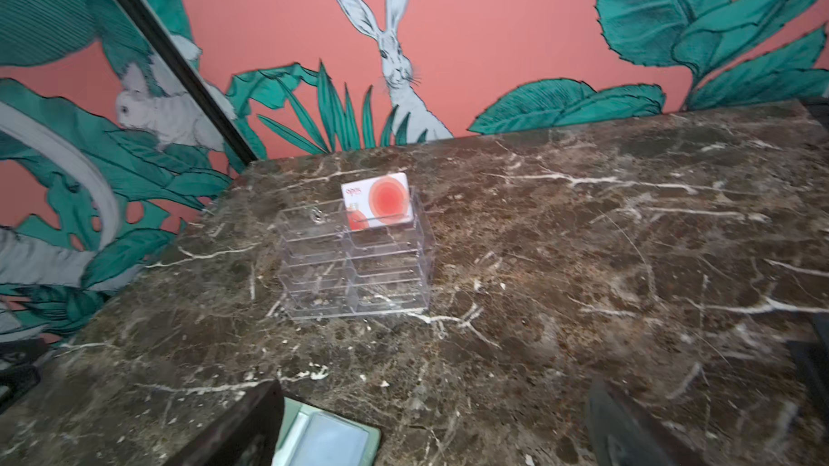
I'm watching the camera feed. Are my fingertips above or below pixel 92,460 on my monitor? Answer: above
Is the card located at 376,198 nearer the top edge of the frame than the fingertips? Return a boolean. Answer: true
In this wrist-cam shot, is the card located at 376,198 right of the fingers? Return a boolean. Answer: false
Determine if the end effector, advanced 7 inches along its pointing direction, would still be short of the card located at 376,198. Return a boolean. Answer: true
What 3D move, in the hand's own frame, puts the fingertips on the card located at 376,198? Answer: 2.5 inches left / 2.3 inches down / 11.3 inches forward
